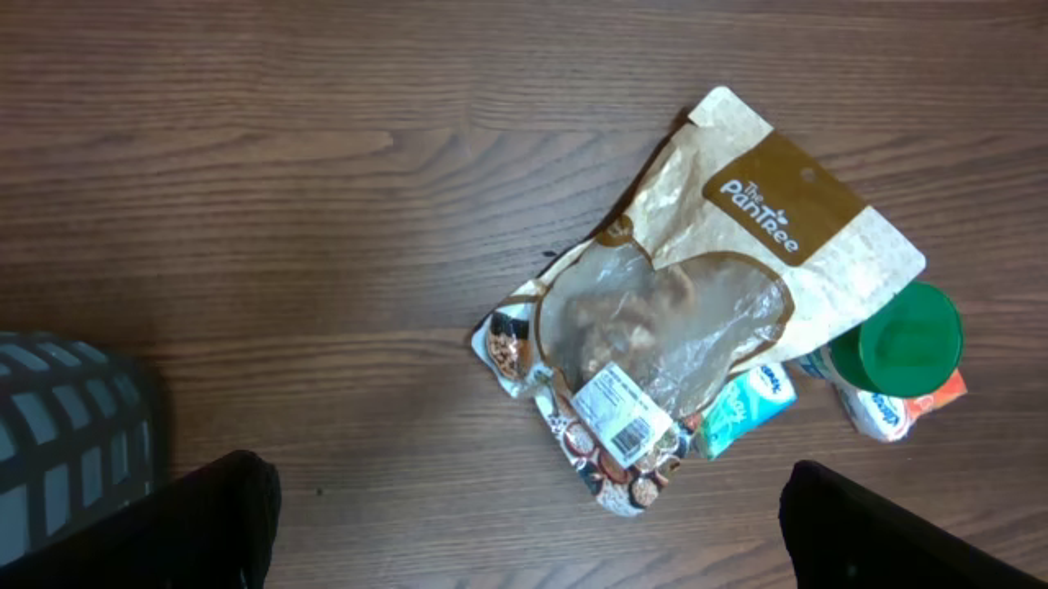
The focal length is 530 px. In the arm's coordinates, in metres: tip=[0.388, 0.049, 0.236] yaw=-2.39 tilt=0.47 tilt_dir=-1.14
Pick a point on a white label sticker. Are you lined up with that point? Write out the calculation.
White label sticker: at (627, 422)
Going straight down, the gripper lands at: (464, 346)
Gap right in the picture ~ 0.088 m
Gap up in the picture ~ -0.037 m
Picture right, in the arm's axes = (cos(yaw), sin(yaw)) = (cos(-2.39), sin(-2.39)) = (-0.731, -0.683)
Picture up, in the arm's axes = (-sin(yaw), cos(yaw)) = (0.683, -0.731)
Move = gap right * picture right + gap up * picture up = 0.088 * (-0.731, -0.683) + (-0.037) * (0.683, -0.731) = (-0.090, -0.033) m
New position = tip + move = (0.388, 0.049) + (-0.090, -0.033) = (0.298, 0.016) m
Distance to move = sqrt((-0.090)**2 + (-0.033)**2) = 0.096 m
Lined up (within 0.02 m)? 0.096 >= 0.02, so no
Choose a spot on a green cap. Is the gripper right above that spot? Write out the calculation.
Green cap: at (896, 354)
Going straight down, the gripper lands at: (464, 346)
Gap right in the picture ~ 0.231 m
Gap up in the picture ~ 0.002 m
Picture right, in the arm's axes = (cos(yaw), sin(yaw)) = (cos(-2.39), sin(-2.39)) = (-0.731, -0.683)
Picture up, in the arm's axes = (-sin(yaw), cos(yaw)) = (0.683, -0.731)
Move = gap right * picture right + gap up * picture up = 0.231 * (-0.731, -0.683) + 0.002 * (0.683, -0.731) = (-0.167, -0.159) m
New position = tip + move = (0.388, 0.049) + (-0.167, -0.159) = (0.221, -0.110) m
Distance to move = sqrt((-0.167)**2 + (-0.159)**2) = 0.231 m
Lined up (within 0.02 m)? 0.231 >= 0.02, so no
